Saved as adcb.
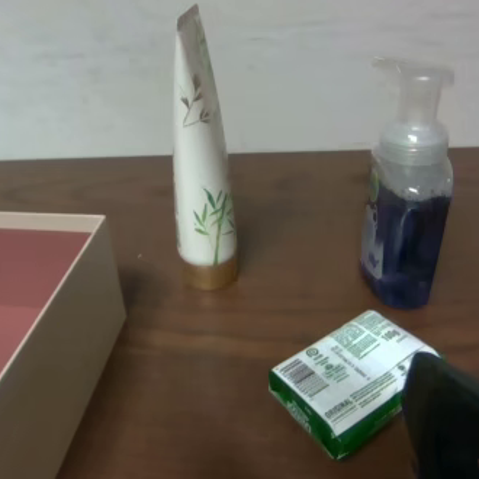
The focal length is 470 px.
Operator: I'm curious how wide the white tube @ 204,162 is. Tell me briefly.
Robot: About 3.8 cm across.
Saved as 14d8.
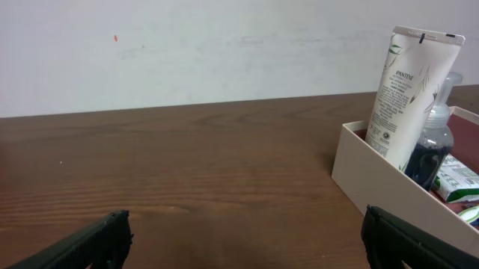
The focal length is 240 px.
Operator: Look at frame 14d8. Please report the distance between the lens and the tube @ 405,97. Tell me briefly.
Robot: Close to 23.8 cm.
